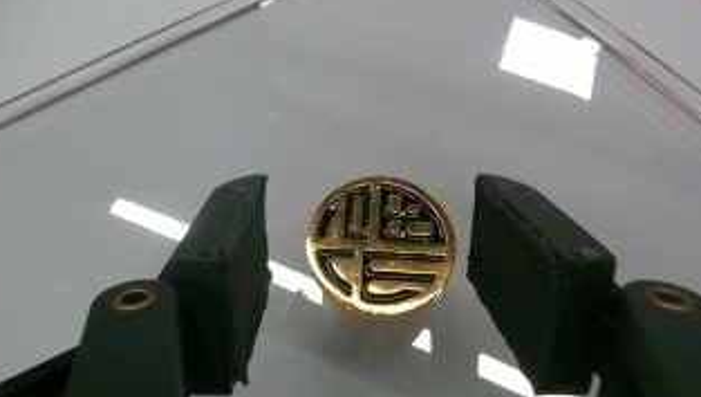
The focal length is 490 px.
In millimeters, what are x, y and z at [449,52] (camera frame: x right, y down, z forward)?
(37, -54, 181)

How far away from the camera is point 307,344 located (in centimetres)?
13.3

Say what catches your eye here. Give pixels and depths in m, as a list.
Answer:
- round gold knob (379, 245): 0.111 m

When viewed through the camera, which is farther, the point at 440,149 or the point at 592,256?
the point at 440,149

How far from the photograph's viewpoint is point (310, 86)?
17.5 cm

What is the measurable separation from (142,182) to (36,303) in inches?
1.86

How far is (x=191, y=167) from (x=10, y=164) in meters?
0.066

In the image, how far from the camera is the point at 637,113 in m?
0.166

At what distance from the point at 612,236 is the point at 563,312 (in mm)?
87

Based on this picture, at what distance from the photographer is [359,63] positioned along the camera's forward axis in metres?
0.180

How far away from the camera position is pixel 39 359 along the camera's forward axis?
0.132m

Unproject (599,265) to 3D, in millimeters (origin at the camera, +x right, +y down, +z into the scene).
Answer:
(35, 9, 70)

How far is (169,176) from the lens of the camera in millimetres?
159

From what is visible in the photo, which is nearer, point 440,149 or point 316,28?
point 440,149

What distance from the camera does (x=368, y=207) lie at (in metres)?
0.115

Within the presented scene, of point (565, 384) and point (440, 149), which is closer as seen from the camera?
point (565, 384)

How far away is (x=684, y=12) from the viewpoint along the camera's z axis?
188mm
